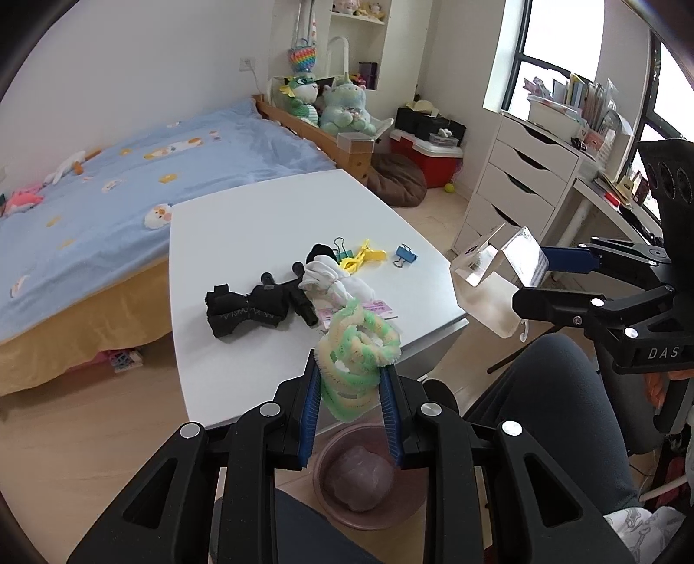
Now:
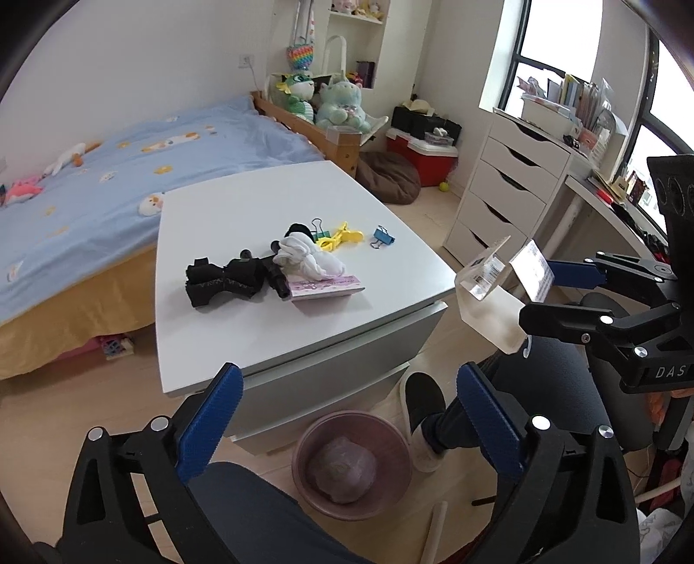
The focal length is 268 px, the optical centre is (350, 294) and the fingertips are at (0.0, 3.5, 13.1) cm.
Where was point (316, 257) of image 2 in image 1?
[345, 284]
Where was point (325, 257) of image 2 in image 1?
[354, 283]
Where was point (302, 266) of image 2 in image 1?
[330, 293]
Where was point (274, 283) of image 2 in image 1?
[300, 310]
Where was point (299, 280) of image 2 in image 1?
[327, 307]
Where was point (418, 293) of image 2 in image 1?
[444, 313]
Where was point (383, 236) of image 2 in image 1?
[405, 254]
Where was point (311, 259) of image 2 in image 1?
[340, 286]
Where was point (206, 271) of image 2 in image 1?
[229, 301]
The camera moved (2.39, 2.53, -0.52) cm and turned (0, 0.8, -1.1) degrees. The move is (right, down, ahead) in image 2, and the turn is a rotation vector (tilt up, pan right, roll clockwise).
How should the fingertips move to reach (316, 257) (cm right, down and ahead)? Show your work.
Match in image 1: (345, 284)
Lens distortion: small
Without the rotation = (345, 284) rotated by (0, -0.8, 1.1) degrees = (341, 284)
Parallax in y = 284 - 257 = 27 px
Pixels from centre = 284 - 294 = -10 px
Depth = (focal length · move down - pixels from centre · move ahead) / parallax = (268 · 2.53 - (-10) · (-0.52)) / 27 = (678.04 - 5.2) / 27 = 672.84 / 27 = 24.9 cm
Right of the camera = (x - centre x) · depth / focal length = (316 - 350) · 24.9 / 268 = -3.2 cm
Down from the camera = (y - centre y) · depth / focal length = (257 - 294) · 24.9 / 268 = -3.4 cm
Offset = (right, down, depth) - fingertips = (-3.2, -3.4, 24.9) - (0.0, 3.5, 13.1) = (-3.2, -6.9, 11.8) cm
Would the fingertips close on that exact spot? no
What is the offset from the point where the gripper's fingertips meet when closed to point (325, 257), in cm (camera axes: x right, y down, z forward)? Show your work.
Match in image 1: (354, 283)
Lens distortion: small
Without the rotation = (354, 283) rotated by (0, -0.8, 1.1) degrees = (350, 283)
Parallax in y = 283 - 257 = 26 px
Pixels from centre = 283 - 294 = -11 px
Depth = (focal length · move down - pixels from centre · move ahead) / parallax = (268 · 2.53 - (-11) · (-0.52)) / 26 = (678.04 - 5.72) / 26 = 672.32 / 26 = 25.9 cm
Right of the camera = (x - centre x) · depth / focal length = (325 - 350) · 25.9 / 268 = -2.4 cm
Down from the camera = (y - centre y) · depth / focal length = (257 - 294) · 25.9 / 268 = -3.6 cm
Offset = (right, down, depth) - fingertips = (-2.4, -3.6, 25.9) - (0.0, 3.5, 13.1) = (-2.4, -7.1, 12.8) cm
Would the fingertips close on that exact spot? no
